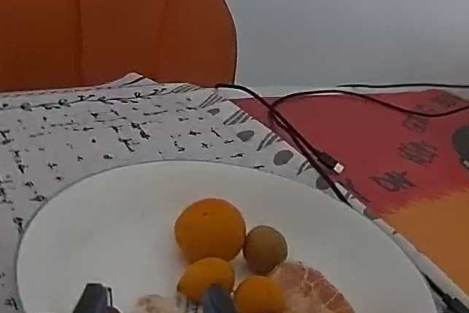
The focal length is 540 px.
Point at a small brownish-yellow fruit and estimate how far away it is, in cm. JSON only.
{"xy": [266, 248], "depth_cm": 29.1}
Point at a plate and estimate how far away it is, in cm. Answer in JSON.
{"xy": [104, 228], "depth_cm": 28.8}
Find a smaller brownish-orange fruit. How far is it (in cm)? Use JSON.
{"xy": [258, 298], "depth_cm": 25.4}
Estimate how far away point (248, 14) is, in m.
1.24
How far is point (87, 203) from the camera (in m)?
0.29
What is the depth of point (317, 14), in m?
1.05
